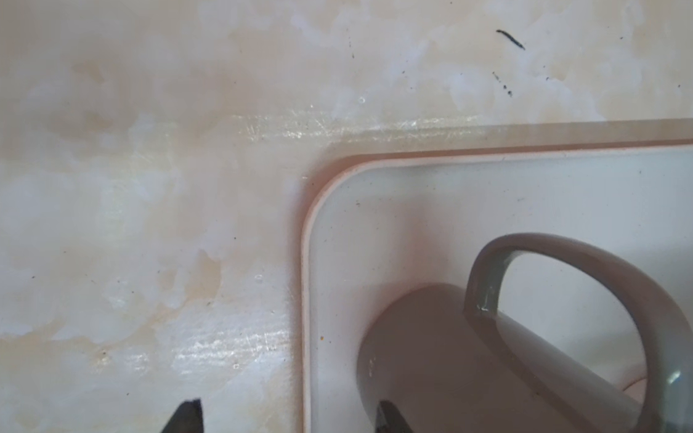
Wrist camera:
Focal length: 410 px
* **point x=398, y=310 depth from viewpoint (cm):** 19.8
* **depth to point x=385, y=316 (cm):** 20.1
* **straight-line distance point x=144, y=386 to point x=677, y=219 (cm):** 28.3
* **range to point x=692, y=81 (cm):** 23.6
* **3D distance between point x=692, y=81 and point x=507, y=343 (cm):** 17.5
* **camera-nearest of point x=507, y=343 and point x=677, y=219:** point x=507, y=343
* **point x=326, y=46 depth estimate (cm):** 17.0
